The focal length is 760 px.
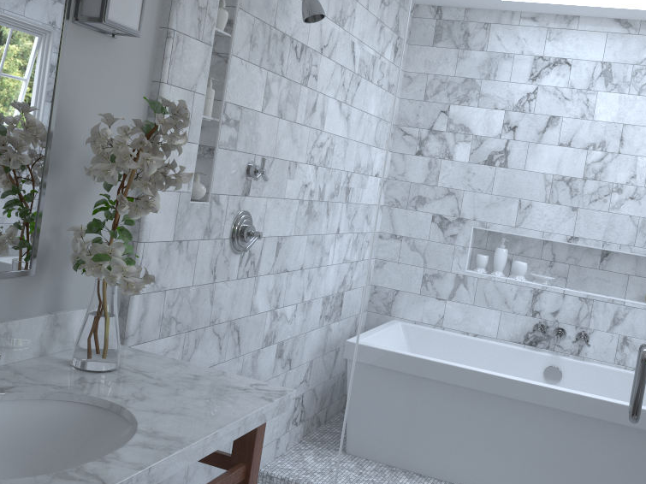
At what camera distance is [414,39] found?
7055 mm

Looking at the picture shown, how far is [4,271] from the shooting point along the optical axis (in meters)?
1.85

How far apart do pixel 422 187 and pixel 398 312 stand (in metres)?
1.12

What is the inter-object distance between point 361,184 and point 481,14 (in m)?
2.10

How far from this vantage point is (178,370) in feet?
6.84

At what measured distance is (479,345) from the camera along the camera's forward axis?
574 centimetres

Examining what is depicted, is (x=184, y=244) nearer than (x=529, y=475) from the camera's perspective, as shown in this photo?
No

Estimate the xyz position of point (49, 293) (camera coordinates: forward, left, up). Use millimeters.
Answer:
(2048, 724, -136)

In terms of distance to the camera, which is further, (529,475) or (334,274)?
(334,274)

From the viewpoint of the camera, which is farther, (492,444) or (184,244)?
(184,244)

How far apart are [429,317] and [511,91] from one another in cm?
216

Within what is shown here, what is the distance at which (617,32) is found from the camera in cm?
650

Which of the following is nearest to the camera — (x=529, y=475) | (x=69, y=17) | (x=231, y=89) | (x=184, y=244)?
(x=69, y=17)

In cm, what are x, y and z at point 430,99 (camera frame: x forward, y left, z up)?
(678, -97, 129)

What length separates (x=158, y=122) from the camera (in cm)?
175

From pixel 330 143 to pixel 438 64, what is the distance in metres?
1.56

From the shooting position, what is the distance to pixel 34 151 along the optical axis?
187cm

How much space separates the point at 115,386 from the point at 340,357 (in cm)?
407

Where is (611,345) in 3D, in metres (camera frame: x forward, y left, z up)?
(5.55, -2.13, -0.76)

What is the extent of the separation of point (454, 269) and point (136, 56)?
4266 millimetres

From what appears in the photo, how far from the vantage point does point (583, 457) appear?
15.3 feet

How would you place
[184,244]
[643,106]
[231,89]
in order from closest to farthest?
[184,244], [231,89], [643,106]

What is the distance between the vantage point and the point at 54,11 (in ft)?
6.03
